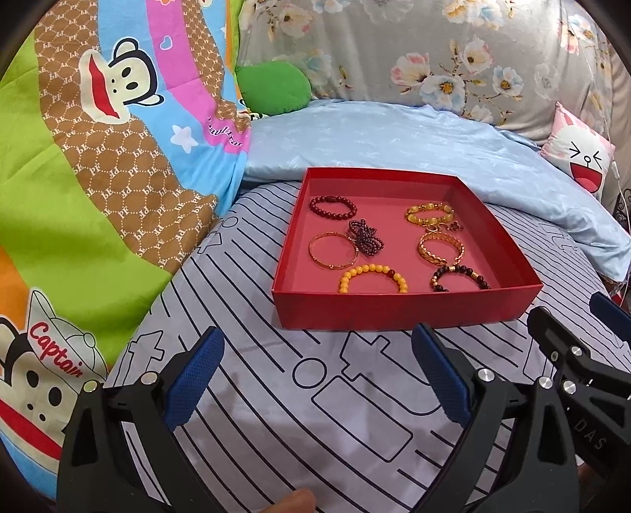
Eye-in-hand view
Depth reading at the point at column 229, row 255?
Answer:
271 mm
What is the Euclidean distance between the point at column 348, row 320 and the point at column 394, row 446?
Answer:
104 mm
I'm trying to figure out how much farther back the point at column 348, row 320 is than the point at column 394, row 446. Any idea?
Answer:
61 mm
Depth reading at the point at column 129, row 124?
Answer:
241 mm
